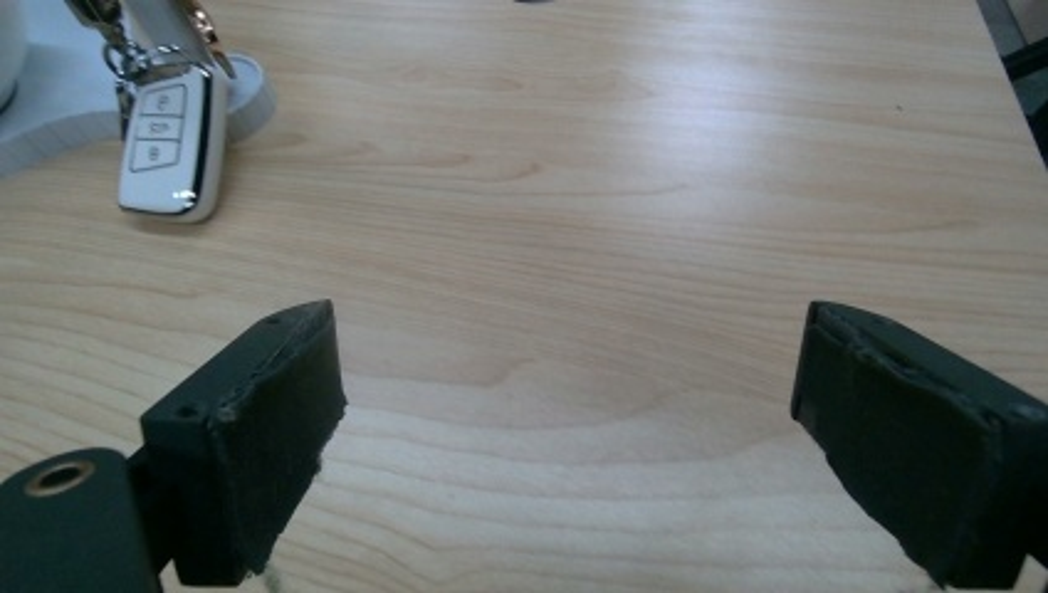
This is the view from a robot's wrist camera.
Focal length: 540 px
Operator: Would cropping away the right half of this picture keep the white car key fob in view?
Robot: yes
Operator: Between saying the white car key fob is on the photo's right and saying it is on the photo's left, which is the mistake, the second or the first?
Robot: the first
